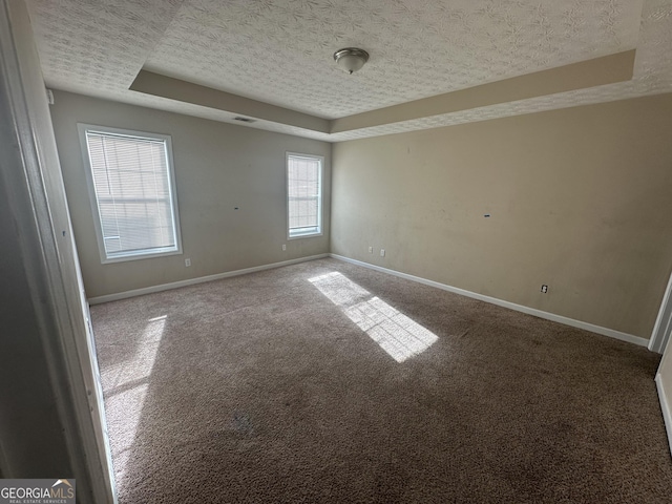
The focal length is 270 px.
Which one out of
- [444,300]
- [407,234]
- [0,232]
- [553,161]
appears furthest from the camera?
[407,234]

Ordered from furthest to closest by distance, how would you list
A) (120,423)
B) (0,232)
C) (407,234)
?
(407,234) → (120,423) → (0,232)

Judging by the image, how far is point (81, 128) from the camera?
9.65 feet

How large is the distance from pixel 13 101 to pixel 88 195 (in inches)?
142

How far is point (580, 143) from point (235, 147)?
4.25 meters

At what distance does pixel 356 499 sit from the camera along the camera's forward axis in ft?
4.33

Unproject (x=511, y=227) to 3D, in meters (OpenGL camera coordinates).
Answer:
(2.18, 0.31, -3.38)

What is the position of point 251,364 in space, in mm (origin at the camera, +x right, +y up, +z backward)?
(-706, -942, -2283)

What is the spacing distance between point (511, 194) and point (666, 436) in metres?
2.46

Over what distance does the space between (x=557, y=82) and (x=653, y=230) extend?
1.64 metres

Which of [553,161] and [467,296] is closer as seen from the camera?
[553,161]

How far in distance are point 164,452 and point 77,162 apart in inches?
124

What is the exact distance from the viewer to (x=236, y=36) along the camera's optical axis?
2.09 m

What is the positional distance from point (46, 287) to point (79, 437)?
29cm

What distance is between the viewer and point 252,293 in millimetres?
3779

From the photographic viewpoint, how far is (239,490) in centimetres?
134

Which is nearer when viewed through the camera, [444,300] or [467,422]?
[467,422]

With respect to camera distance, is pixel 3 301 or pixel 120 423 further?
pixel 120 423

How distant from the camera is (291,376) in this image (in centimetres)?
215

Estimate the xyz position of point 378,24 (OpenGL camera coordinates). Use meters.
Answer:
(0.30, 1.58, -1.90)

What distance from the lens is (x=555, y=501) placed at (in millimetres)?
1329

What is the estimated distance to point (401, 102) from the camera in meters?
3.54

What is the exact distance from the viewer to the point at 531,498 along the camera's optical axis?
4.40ft
